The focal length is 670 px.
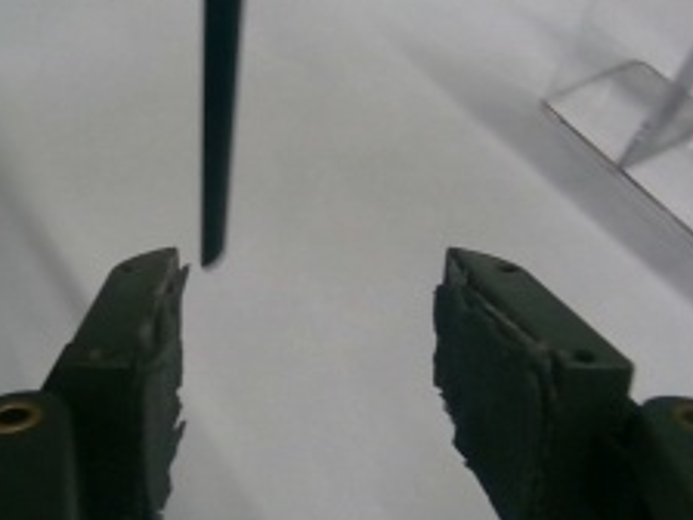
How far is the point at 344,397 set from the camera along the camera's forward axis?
0.655 ft

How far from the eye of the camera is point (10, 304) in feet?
0.66

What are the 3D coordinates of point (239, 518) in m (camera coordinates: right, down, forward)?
(-0.029, 0.069, 0.176)

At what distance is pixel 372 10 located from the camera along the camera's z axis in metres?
0.31

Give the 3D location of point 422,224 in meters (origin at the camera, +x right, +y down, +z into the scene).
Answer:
(0.025, -0.012, 0.241)

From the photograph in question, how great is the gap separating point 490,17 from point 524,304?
0.26m

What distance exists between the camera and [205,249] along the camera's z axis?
0.22m

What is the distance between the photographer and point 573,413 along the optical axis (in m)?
0.08

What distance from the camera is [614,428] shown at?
0.08 m

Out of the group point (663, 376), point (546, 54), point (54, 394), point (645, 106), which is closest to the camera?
point (54, 394)

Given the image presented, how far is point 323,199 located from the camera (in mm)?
241

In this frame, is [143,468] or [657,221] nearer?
[143,468]

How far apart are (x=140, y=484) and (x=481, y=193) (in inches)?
7.84

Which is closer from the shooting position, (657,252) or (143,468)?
(143,468)

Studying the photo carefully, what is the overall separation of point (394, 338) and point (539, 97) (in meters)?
0.13

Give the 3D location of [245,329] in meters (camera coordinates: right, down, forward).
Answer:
(-0.032, 0.022, 0.208)

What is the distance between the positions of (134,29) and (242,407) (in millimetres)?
179

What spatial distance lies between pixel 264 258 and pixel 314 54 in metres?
0.11

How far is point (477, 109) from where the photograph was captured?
0.28m

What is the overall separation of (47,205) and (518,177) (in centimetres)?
17.0

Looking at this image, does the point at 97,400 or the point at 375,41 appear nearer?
the point at 97,400

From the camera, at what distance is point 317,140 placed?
0.845 ft

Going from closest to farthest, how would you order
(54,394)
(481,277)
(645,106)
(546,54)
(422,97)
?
(54,394) → (481,277) → (645,106) → (422,97) → (546,54)
